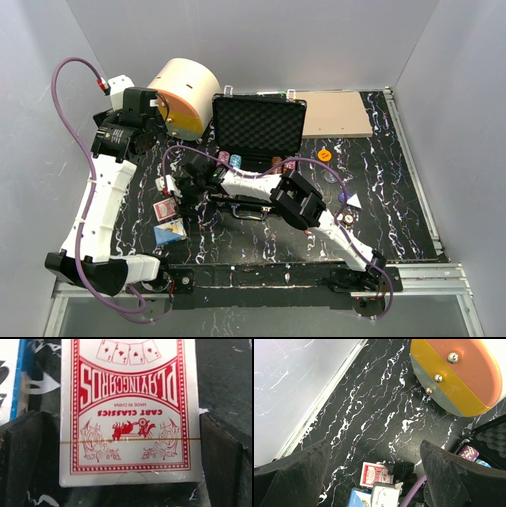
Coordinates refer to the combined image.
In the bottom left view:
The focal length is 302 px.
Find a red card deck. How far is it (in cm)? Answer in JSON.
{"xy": [128, 390], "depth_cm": 14.0}
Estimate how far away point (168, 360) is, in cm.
14.5
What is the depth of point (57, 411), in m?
0.155
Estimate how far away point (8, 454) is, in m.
0.111
